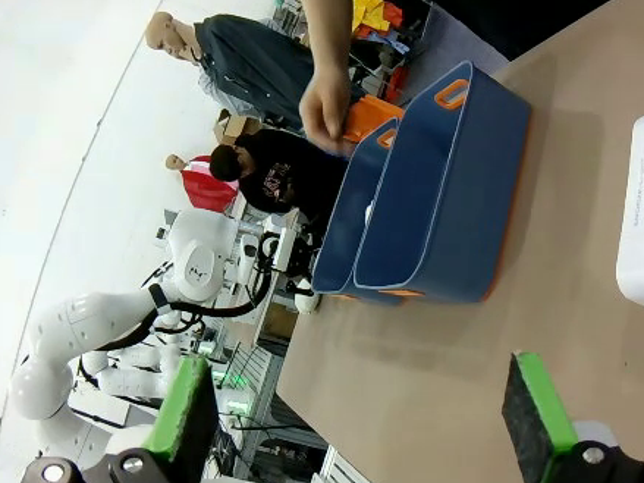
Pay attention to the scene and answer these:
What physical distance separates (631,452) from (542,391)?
281mm

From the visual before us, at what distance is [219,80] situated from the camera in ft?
7.476

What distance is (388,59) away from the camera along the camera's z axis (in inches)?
162.61

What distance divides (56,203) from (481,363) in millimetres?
4508

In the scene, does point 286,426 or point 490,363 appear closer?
point 490,363

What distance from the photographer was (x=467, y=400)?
52.6cm

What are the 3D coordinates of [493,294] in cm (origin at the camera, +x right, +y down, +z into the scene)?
(18.4, 5.8, 55.1)

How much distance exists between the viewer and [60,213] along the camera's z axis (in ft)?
14.012

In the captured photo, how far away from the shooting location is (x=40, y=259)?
416.7 centimetres

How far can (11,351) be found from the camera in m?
4.004

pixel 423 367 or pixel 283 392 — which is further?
pixel 283 392

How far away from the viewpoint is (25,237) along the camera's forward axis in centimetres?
412.1

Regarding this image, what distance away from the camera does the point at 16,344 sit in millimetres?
4032

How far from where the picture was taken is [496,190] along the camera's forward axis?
556 millimetres

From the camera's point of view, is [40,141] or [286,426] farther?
[40,141]

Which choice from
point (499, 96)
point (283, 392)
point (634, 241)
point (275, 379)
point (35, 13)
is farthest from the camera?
point (35, 13)

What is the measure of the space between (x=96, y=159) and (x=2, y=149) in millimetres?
881

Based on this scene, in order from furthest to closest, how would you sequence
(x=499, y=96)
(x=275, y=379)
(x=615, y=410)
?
(x=275, y=379) > (x=499, y=96) > (x=615, y=410)

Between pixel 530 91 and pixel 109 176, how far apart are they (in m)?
4.466

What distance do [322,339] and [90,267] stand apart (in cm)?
391.6

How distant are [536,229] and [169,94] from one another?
475.6 centimetres

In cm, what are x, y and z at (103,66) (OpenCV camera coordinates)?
(-202.5, -158.1, 444.5)

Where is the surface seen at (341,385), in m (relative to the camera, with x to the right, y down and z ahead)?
(0.031, 0.242, 0.875)
